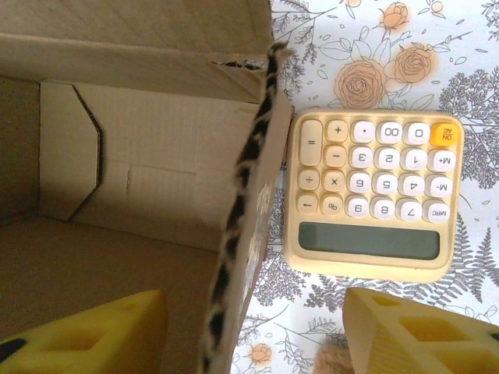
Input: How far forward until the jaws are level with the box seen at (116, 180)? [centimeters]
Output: 18.7 cm
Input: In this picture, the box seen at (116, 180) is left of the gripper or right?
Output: left
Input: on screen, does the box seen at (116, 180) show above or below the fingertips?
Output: above
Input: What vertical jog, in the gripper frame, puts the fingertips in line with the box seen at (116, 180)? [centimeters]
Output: down by 4.1 cm
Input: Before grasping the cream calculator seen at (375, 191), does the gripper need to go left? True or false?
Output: false
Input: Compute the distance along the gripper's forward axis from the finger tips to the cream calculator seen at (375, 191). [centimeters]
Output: 13.2 cm
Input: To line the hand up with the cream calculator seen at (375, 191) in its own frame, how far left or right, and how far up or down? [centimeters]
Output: right by 9.1 cm; down by 2.7 cm
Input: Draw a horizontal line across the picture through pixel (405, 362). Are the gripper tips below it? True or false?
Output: false
